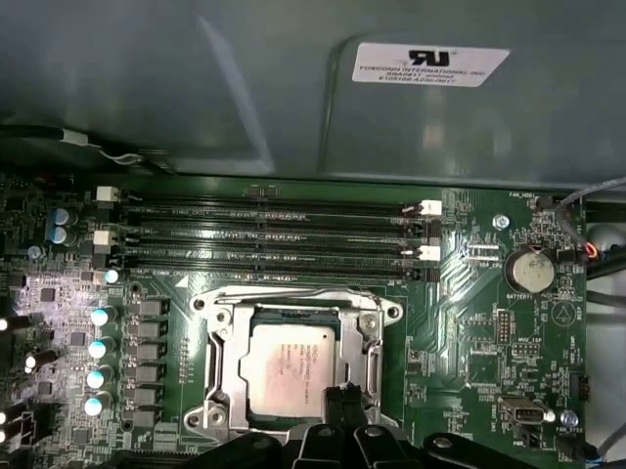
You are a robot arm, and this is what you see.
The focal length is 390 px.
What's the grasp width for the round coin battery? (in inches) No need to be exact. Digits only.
1
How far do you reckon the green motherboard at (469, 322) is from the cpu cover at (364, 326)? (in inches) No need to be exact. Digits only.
2
